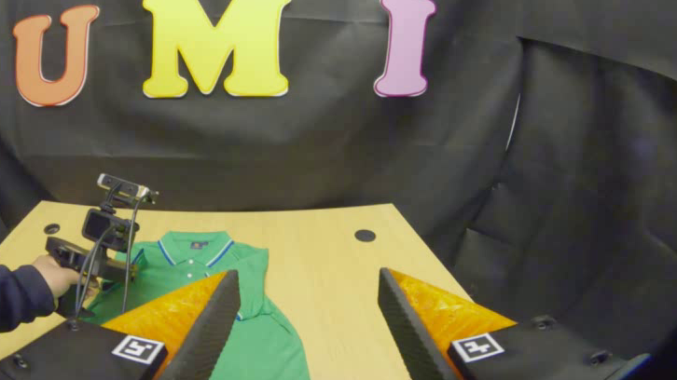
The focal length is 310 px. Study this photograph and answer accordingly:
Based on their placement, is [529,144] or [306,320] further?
[529,144]

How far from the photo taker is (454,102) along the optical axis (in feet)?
2.499

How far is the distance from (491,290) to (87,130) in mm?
1405

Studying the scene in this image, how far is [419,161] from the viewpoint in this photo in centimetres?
83.7

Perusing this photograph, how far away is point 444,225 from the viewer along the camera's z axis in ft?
3.221

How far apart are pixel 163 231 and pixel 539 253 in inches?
42.95

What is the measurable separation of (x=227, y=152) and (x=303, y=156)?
190 millimetres

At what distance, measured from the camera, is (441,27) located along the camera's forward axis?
650 millimetres

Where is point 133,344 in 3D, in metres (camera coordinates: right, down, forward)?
(-0.060, 0.059, 0.065)

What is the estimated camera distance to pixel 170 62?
55.2 centimetres

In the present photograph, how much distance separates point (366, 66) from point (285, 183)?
1.312ft

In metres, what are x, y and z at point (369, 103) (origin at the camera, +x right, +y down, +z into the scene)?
(0.081, -0.240, 0.714)

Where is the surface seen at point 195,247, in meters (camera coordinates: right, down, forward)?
(-0.325, 0.162, 0.630)

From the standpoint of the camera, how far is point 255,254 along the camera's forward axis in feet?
2.119

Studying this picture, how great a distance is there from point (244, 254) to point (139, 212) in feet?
1.174

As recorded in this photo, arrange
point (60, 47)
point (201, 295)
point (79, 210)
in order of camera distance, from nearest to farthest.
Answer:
point (201, 295)
point (60, 47)
point (79, 210)

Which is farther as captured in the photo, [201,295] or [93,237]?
[93,237]

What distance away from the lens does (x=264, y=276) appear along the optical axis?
59.0cm

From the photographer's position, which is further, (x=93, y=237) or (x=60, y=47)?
(x=60, y=47)

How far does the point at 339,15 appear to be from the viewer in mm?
598

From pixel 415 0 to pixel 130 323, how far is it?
84.4cm

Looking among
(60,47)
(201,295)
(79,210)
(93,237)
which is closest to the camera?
(201,295)

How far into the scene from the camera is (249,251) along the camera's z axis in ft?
2.154
